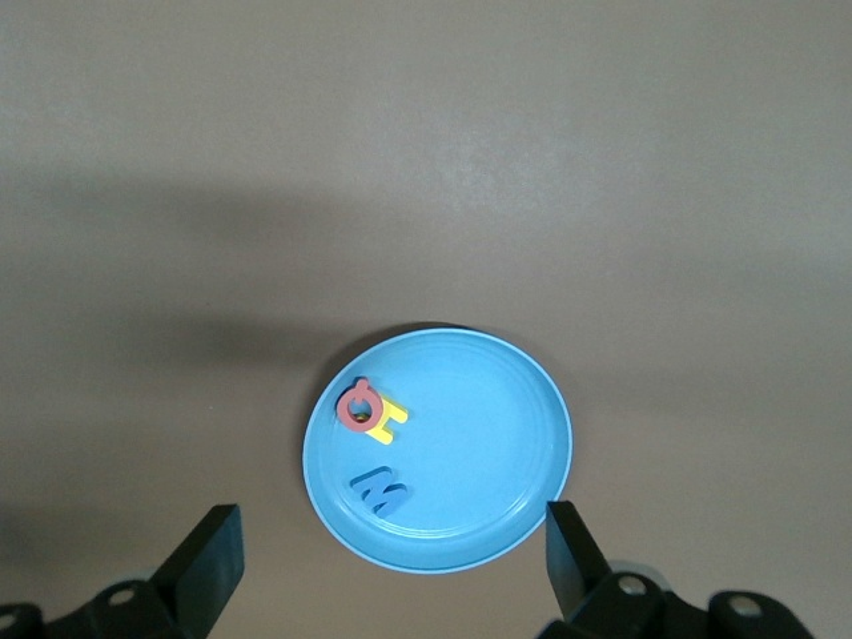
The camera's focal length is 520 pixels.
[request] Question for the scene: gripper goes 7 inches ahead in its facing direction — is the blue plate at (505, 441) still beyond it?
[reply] Yes
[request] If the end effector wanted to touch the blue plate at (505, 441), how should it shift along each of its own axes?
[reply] Right by 7.2 centimeters, down by 6.0 centimeters and forward by 22.9 centimeters
